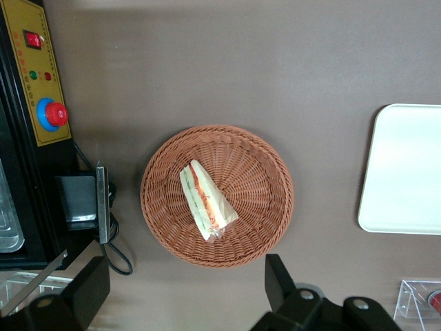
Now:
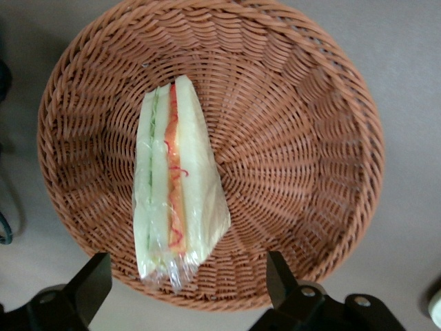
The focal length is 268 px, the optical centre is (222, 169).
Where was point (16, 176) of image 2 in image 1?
[127, 234]
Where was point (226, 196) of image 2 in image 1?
[230, 203]
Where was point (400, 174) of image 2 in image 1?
[305, 163]
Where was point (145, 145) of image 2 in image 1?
[188, 193]
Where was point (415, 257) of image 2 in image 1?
[337, 199]
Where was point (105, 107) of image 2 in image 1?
[163, 184]
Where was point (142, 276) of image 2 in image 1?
[206, 239]
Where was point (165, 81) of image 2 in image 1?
[186, 164]
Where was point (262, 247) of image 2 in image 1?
[259, 223]
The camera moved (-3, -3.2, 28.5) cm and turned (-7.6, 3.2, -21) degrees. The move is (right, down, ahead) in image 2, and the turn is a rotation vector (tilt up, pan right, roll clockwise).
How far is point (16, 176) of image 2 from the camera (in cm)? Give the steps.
In image 1: (127, 234)
Lens distortion: small
With the camera's turn undone = (127, 234) rotated by (7.6, -3.2, 21) degrees = (101, 158)
Disparity in x = 101 − 16 = 85 px
Pixels from centre = 101 − 222 = -121 px
Depth = (focal length × move right − pixels from centre × move ahead) ÷ disparity = (268 × (-3) − (-121) × 28.5) ÷ 85 = (-804 − (-3448.5)) ÷ 85 = 2644.5 ÷ 85 = 31.1 cm
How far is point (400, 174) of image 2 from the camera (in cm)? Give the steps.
In image 1: (305, 163)
Lens distortion: small
With the camera's turn undone = (305, 163) rotated by (7.6, -3.2, 21) degrees = (293, 156)
Disparity in x = 293 − 400 = -107 px
Pixels from centre = 293 − 222 = 71 px
Depth = (focal length × move right − pixels from centre × move ahead) ÷ disparity = (268 × (-3) − 71 × 28.5) ÷ (-107) = (-804 − 2023.5) ÷ (-107) = -2827.5 ÷ (-107) = 26.4 cm
